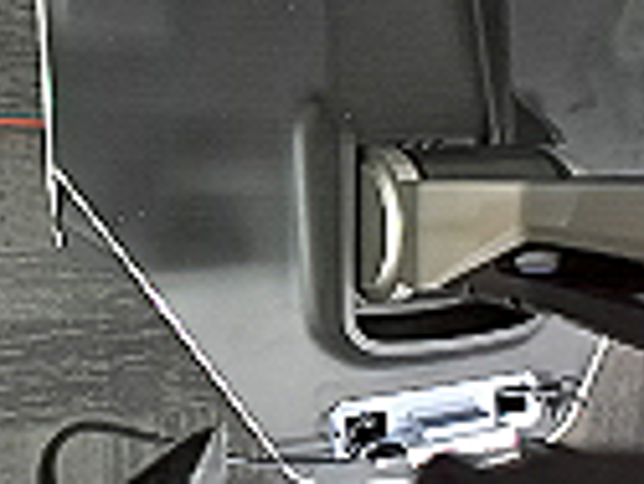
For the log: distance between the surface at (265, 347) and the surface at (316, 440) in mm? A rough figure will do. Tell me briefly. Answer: approx 97mm
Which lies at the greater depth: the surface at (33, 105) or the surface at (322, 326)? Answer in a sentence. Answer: The surface at (33, 105) is further.
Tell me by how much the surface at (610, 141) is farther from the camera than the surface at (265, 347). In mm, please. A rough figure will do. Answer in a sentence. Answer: It's 131mm farther away.
